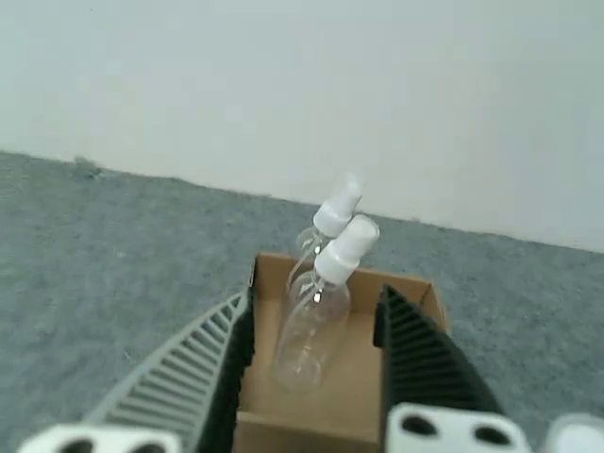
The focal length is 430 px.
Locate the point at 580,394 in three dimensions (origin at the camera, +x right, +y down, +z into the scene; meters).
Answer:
(0.227, 0.134, 0.344)

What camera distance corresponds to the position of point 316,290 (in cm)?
26.3

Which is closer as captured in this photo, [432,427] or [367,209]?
[432,427]

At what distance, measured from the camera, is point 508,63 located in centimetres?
43.3

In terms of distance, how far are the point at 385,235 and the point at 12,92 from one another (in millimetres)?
465

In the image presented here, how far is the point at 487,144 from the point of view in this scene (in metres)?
0.49

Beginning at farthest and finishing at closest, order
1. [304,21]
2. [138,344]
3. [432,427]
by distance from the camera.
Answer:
[304,21] > [138,344] > [432,427]

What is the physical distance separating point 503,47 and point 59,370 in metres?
0.47

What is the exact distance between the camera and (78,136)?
52.2cm

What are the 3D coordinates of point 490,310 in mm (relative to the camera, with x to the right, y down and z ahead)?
(180, 76, 405)

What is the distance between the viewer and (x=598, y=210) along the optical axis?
52.6 centimetres

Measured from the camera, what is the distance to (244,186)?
54.8 cm

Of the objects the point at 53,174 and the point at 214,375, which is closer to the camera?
the point at 214,375

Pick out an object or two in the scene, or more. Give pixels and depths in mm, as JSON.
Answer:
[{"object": "plain white wall", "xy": [377, 93], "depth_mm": 463}]

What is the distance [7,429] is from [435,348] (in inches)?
10.31

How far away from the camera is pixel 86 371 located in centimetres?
27.7

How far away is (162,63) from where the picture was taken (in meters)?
0.46
